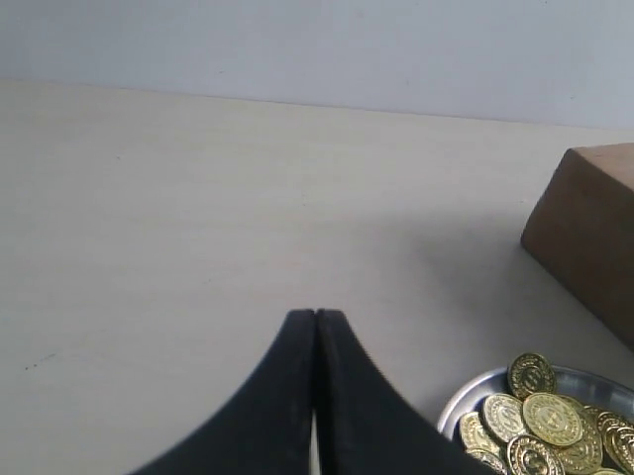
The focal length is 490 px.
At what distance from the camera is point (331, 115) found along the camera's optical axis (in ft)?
2.157

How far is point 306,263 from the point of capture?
15.90 inches

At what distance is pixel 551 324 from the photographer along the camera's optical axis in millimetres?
386

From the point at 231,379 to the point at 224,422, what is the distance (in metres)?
0.251

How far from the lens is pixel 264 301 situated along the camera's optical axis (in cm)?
36.4

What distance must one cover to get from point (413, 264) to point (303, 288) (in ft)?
0.342

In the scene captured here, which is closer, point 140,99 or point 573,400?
point 573,400

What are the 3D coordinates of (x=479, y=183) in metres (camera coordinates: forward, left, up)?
(0.557, -0.188, 0.036)

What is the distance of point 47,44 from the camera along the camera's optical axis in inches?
23.42

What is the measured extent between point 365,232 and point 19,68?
1.588 ft

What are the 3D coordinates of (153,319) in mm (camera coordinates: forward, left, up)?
(338, 112, -72)

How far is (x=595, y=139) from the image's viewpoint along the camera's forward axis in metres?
0.709

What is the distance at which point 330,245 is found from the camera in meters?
0.427

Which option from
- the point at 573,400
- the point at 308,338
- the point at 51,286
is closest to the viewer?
the point at 308,338

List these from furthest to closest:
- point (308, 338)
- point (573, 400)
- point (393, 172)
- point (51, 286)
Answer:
1. point (393, 172)
2. point (51, 286)
3. point (573, 400)
4. point (308, 338)

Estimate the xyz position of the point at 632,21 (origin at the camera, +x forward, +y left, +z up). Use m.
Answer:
(0.647, -0.418, 0.256)

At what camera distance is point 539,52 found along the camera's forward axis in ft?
2.174

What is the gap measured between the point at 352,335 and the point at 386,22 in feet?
1.933

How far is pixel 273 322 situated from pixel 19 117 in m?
0.397

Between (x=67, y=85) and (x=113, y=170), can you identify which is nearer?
(x=113, y=170)

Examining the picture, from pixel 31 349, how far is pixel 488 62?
61.8 centimetres

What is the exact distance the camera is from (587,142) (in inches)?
27.40

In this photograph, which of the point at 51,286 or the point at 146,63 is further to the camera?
the point at 146,63
